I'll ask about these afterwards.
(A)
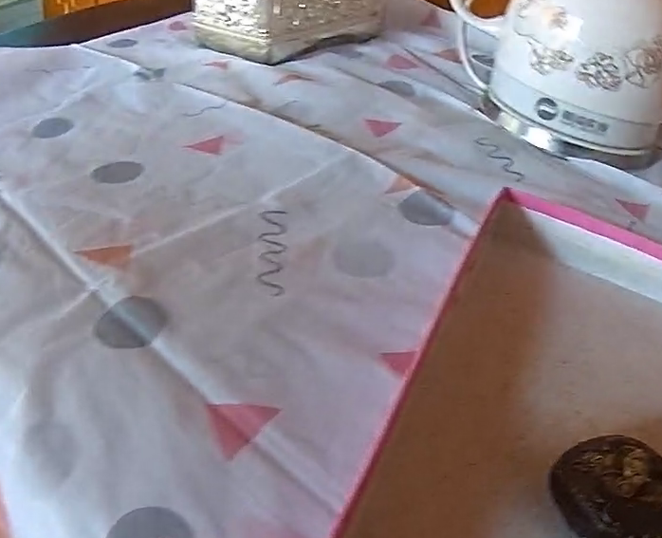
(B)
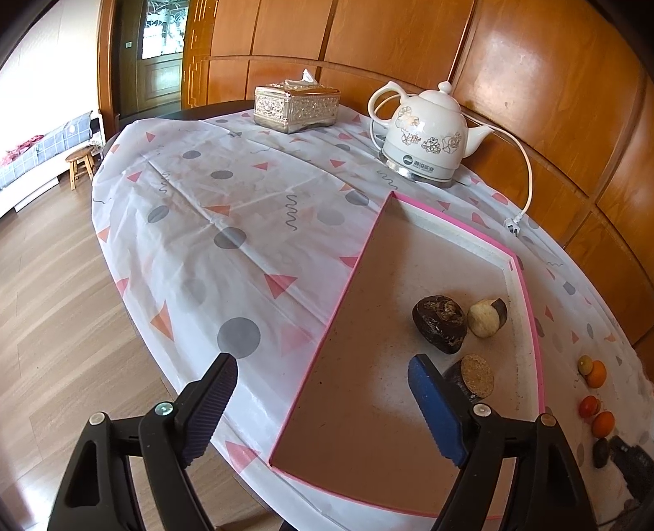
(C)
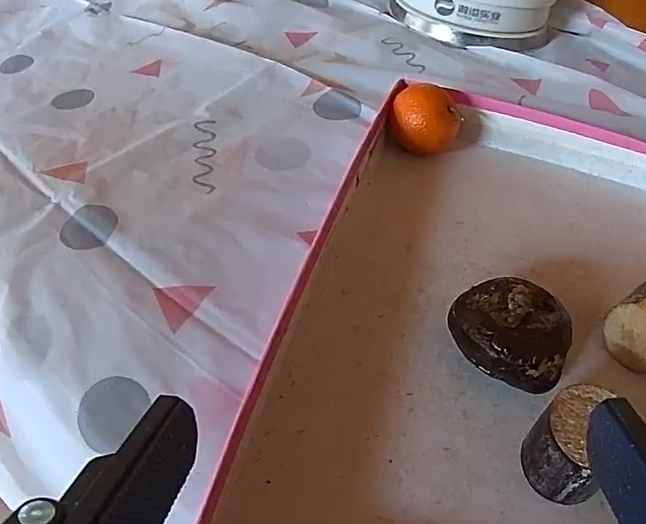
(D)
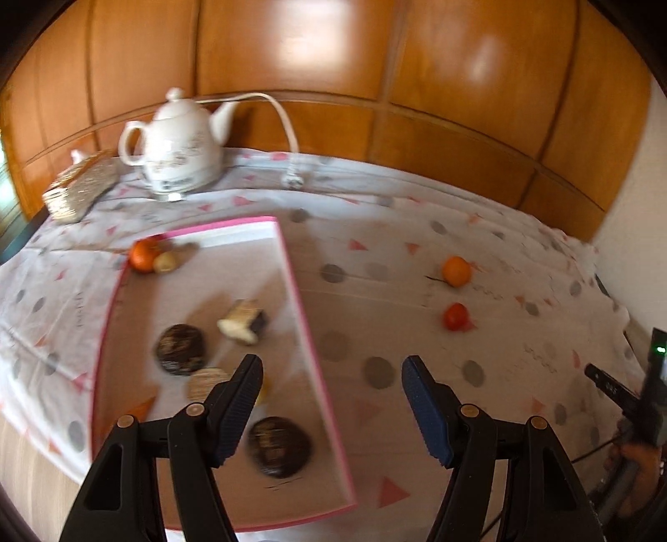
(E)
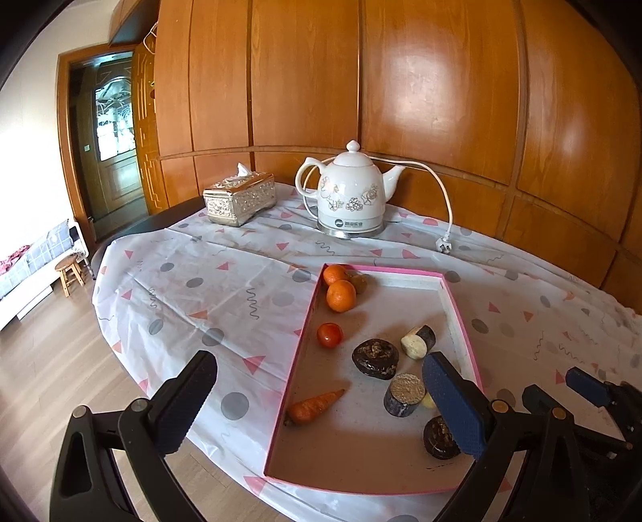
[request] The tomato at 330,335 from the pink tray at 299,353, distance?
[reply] 40 millimeters
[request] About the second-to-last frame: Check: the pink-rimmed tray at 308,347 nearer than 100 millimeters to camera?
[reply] nope
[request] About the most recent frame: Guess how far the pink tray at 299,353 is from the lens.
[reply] 236 millimeters
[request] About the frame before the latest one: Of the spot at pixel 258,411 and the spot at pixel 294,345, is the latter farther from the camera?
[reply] yep
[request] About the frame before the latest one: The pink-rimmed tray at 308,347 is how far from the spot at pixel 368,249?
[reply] 173 millimeters
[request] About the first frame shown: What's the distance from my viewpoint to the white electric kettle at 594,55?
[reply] 361 millimeters
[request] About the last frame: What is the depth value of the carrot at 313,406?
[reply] 192 millimeters
